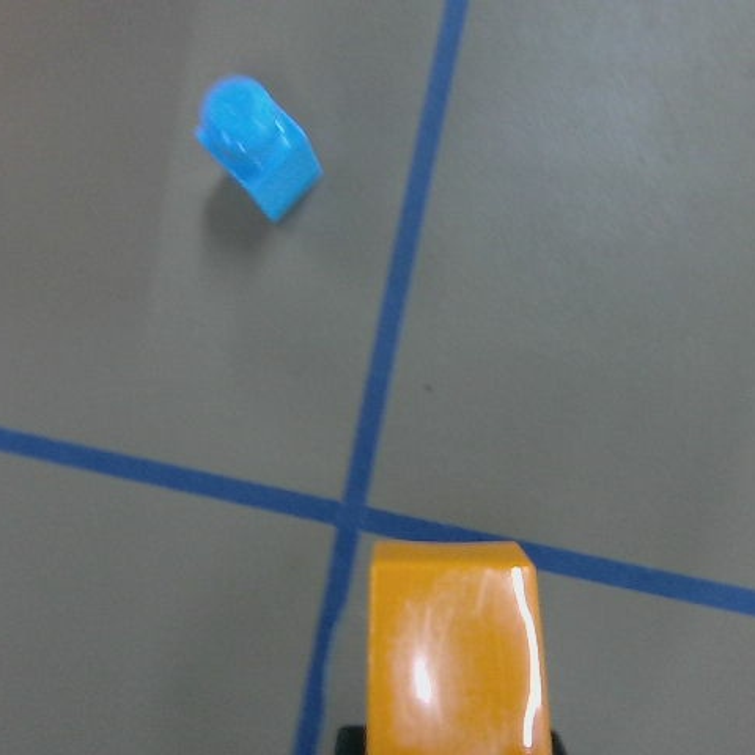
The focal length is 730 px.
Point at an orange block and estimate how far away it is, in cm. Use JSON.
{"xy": [458, 685], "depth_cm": 14.8}
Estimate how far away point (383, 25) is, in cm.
34.4
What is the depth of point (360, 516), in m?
0.317
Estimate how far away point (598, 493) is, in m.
0.310
